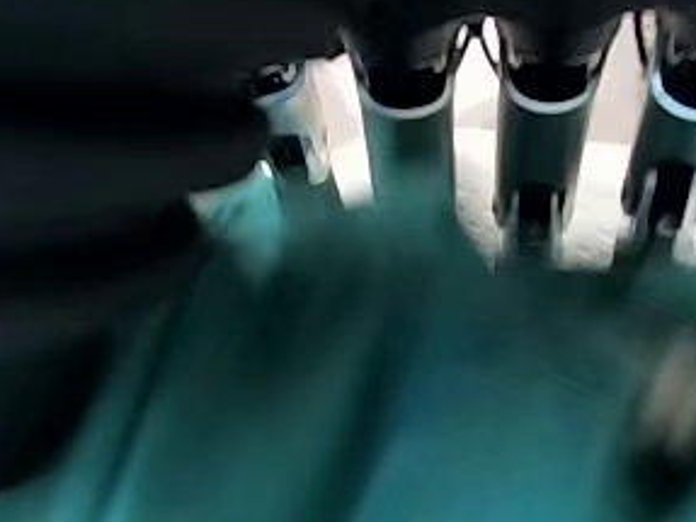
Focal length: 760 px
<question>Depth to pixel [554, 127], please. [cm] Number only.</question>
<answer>12.6</answer>
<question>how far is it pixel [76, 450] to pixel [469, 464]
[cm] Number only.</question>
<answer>4.6</answer>
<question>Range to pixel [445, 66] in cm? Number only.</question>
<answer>13.2</answer>
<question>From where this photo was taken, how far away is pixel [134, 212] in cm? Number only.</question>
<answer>6.9</answer>
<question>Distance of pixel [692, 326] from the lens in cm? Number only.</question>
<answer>9.0</answer>
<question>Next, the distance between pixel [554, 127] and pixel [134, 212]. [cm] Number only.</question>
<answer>7.9</answer>
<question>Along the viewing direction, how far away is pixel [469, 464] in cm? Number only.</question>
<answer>8.6</answer>
